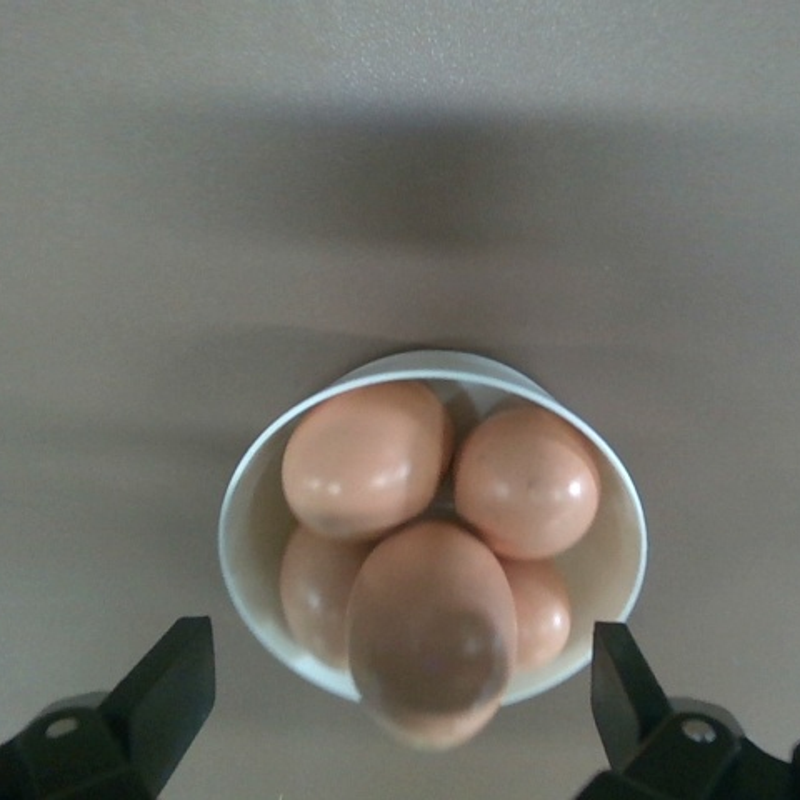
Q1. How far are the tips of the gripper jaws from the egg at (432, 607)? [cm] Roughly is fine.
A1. 2

